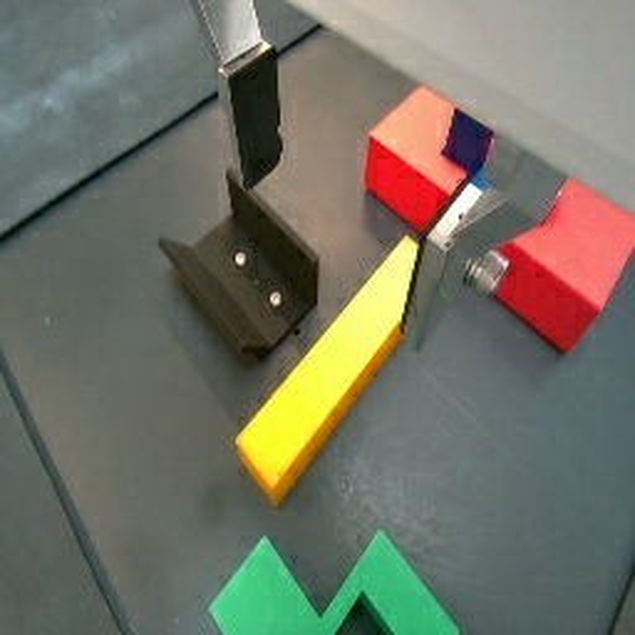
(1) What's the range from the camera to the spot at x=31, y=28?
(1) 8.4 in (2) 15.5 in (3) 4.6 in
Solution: (2)
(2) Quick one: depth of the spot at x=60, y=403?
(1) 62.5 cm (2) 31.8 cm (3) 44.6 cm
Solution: (2)
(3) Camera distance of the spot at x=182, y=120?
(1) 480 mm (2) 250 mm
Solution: (1)
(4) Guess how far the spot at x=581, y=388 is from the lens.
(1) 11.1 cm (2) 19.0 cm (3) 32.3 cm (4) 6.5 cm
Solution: (3)
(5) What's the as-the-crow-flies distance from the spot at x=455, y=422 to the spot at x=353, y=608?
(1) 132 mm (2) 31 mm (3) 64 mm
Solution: (1)
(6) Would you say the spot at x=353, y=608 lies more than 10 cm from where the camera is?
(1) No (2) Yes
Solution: (2)
